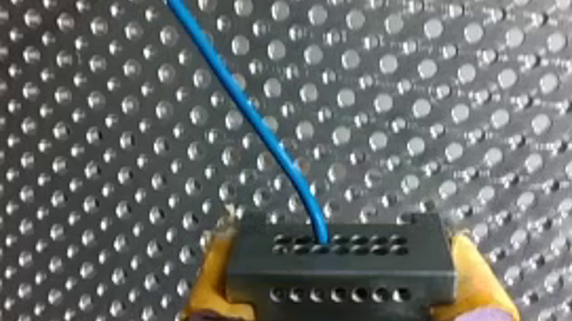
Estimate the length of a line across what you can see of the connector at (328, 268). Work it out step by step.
True size ~ 4.3 cm
Edges: (226, 268), (452, 268)
Size in pixels = 452 - 226 = 226 px
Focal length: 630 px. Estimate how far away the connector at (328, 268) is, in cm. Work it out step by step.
Distance from the camera = focal length * true size / size in pixels = 630 * 4.3 / 226 = 12.0 cm
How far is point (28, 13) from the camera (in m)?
0.356
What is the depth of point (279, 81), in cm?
34.0
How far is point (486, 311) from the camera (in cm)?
12.0
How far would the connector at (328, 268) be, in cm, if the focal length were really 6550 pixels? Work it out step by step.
Distance from the camera = focal length * true size / size in pixels = 6550 * 4.3 / 226 = 124.6 cm
